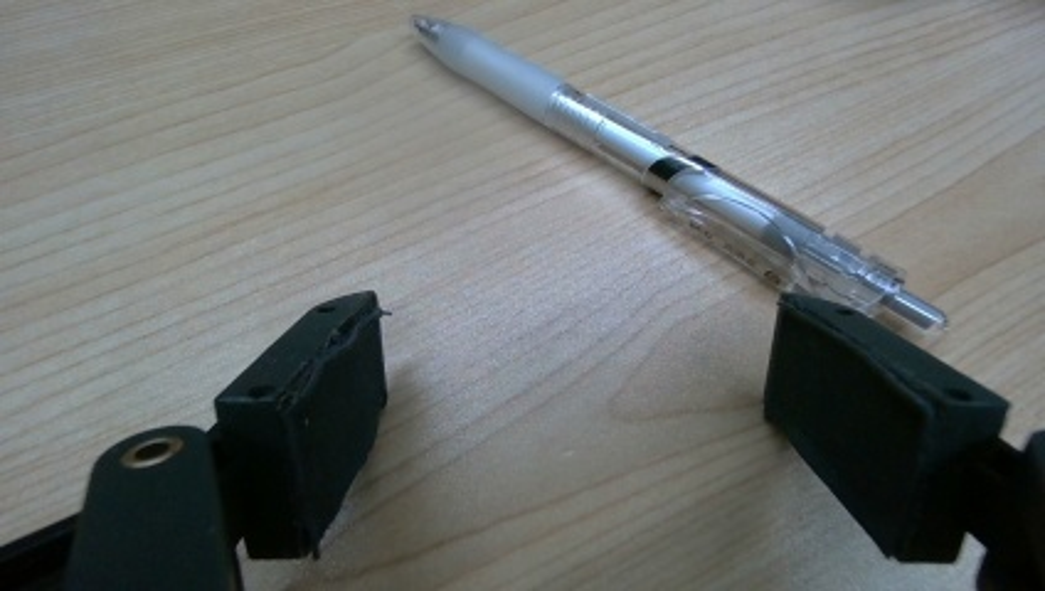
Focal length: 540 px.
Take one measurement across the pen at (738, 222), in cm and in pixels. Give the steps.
True span ≈ 14.1 cm
Endpoints: (422, 42), (927, 329)
Apparent span = √((927 - 422)² + (329 - 42)²) = 581 px
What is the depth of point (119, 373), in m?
0.107
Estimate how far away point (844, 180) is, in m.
0.131
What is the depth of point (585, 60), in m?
0.152
